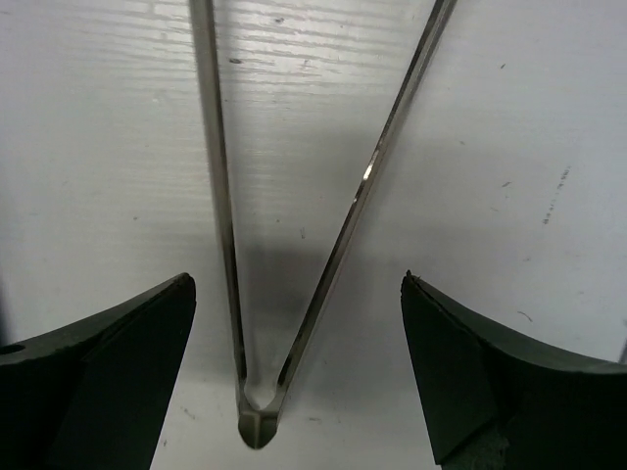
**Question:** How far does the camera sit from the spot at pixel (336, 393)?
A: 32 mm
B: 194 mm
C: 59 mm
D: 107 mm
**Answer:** B

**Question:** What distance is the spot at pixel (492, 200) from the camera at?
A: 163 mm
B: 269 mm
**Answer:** A

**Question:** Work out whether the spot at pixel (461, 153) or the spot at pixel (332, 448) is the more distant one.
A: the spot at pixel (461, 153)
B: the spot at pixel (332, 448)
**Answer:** B

